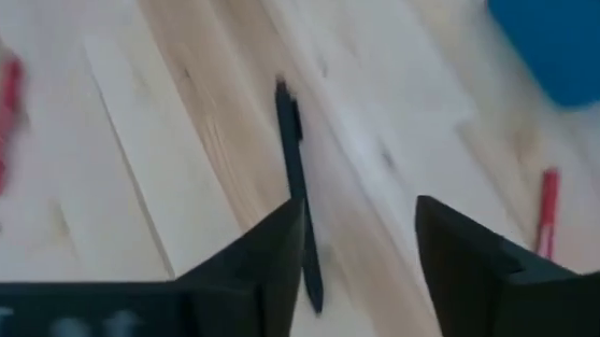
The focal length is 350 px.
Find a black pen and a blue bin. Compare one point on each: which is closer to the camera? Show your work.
Black pen: pixel (286, 103), depth ≈ 22.5 cm
Blue bin: pixel (566, 6), depth ≈ 20.4 cm
Compare the depths: 20.4 < 22.5
Answer: blue bin
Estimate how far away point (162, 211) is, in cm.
20.8
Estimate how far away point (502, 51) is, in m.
0.253
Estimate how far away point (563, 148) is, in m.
0.238
